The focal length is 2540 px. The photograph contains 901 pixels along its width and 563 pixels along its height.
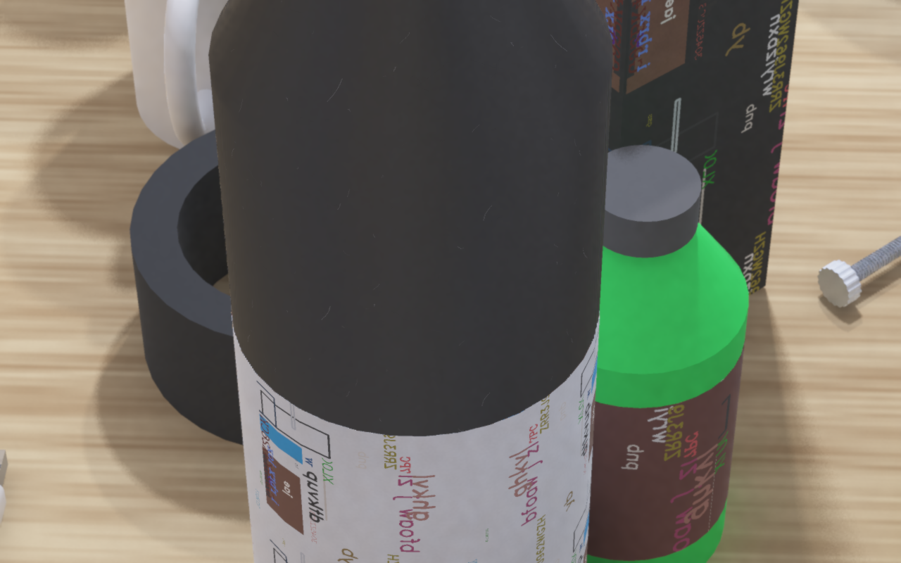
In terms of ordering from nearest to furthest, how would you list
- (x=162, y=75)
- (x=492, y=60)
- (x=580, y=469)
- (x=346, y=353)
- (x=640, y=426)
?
(x=492, y=60) → (x=346, y=353) → (x=580, y=469) → (x=640, y=426) → (x=162, y=75)

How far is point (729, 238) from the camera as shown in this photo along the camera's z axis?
79.8 centimetres

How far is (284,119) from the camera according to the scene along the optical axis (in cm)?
52.6

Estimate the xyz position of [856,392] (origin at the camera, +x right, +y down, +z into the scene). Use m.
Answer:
(0.127, 0.035, 0.796)

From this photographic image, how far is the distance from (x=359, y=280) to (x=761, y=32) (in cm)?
24.1

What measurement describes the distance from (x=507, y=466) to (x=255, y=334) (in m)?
0.067

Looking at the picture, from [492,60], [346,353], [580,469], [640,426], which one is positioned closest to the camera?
[492,60]

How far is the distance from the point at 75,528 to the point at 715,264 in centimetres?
21.3

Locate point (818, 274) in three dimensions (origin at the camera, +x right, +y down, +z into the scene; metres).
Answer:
(0.119, -0.002, 0.823)

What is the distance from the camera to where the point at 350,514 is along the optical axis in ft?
1.964

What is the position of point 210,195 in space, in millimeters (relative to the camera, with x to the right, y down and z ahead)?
(-76, -27, 807)

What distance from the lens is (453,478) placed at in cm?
58.7

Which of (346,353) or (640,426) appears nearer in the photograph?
(346,353)

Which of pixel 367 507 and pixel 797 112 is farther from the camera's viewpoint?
pixel 797 112

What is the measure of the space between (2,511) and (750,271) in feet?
0.817

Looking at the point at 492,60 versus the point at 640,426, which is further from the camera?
the point at 640,426

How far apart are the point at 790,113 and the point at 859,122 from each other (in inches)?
0.96

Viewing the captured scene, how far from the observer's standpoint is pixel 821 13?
0.932 m

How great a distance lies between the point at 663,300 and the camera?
67.1 cm

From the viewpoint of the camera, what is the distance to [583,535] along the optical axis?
648 millimetres

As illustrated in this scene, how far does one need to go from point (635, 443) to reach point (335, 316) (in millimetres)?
164

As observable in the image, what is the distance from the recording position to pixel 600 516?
2.353 ft

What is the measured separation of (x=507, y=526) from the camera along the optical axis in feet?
1.991
